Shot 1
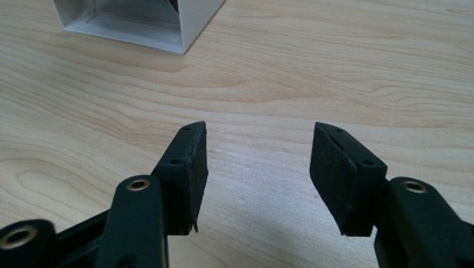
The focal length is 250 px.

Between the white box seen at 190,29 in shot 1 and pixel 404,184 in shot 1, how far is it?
about 8 inches

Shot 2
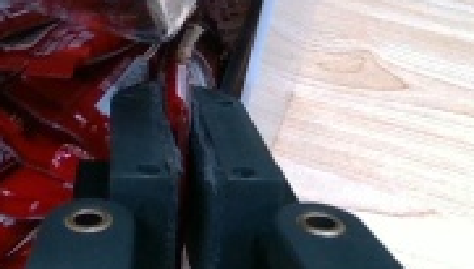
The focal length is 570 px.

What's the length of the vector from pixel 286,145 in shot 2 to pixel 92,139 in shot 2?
about 6 inches

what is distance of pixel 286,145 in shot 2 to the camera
about 9 inches

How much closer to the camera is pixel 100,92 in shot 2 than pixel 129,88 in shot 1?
4 inches

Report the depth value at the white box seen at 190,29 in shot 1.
about 9 inches

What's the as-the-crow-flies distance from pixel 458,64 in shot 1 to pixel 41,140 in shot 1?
about 13 inches

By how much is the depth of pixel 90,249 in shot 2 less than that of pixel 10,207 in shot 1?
3 inches

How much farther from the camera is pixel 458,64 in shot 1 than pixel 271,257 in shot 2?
5 inches

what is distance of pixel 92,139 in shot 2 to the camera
about 4 inches

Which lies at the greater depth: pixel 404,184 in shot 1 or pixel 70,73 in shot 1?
pixel 70,73 in shot 1

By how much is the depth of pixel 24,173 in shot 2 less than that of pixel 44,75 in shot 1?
4 inches

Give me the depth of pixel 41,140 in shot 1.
about 7 inches

